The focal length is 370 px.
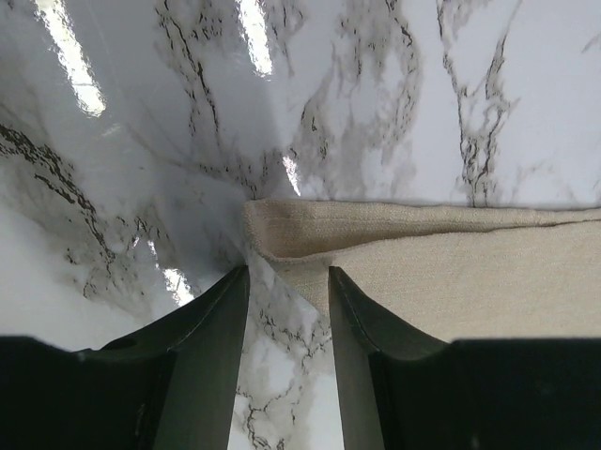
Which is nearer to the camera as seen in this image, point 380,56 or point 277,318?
point 380,56

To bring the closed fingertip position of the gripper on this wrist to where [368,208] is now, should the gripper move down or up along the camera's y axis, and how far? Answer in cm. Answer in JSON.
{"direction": "up", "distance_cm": 2.7}

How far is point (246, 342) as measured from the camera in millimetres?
170

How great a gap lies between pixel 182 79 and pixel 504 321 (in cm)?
21.6

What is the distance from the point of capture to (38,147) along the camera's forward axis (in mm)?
110

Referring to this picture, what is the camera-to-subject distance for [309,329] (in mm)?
177

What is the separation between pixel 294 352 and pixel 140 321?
0.242ft

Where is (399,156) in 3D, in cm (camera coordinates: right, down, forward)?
(3.8, -2.9, 14.6)

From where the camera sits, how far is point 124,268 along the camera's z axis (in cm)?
13.6

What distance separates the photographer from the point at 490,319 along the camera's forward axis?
0.21 metres

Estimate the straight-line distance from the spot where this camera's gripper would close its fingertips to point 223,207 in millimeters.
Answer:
38

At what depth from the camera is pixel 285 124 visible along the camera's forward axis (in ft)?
0.42

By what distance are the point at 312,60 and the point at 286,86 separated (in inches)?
0.46

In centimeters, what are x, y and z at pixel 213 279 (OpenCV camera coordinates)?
(-3.6, 2.0, 14.9)

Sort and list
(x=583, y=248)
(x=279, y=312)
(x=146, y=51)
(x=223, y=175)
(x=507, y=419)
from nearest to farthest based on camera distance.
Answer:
(x=507, y=419), (x=146, y=51), (x=223, y=175), (x=279, y=312), (x=583, y=248)

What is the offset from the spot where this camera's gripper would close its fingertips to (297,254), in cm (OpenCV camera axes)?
(0.4, -0.8, 0.3)

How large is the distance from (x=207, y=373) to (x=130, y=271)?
0.07 m

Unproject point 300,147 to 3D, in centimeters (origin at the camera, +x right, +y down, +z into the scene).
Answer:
(-0.1, -3.0, 13.3)

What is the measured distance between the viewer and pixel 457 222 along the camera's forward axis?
0.17 m

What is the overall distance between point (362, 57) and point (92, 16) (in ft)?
0.27

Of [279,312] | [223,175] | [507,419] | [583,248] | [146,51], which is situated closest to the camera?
[507,419]

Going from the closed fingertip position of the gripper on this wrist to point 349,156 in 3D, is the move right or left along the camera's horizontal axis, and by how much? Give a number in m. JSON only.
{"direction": "right", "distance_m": 0.024}

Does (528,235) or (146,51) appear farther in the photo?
(528,235)

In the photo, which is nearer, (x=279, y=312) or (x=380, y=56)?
(x=380, y=56)

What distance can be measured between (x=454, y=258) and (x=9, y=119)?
17.9 cm

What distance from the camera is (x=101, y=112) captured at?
11.0 cm

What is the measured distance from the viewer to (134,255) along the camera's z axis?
0.443ft
